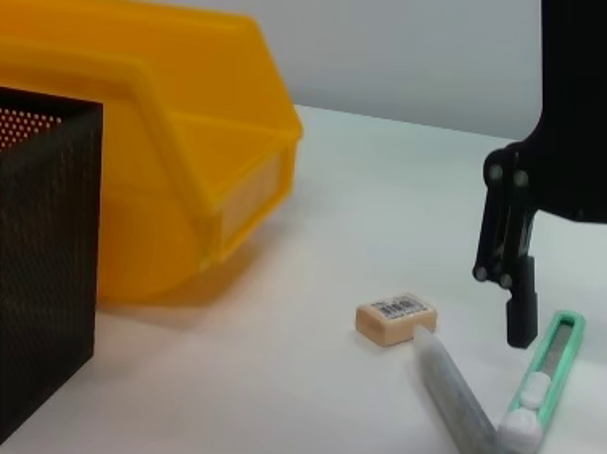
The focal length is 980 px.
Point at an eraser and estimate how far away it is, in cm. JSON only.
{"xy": [388, 321], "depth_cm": 44.4}
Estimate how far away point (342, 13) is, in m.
0.860
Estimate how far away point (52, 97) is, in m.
0.390
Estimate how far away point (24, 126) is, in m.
0.396
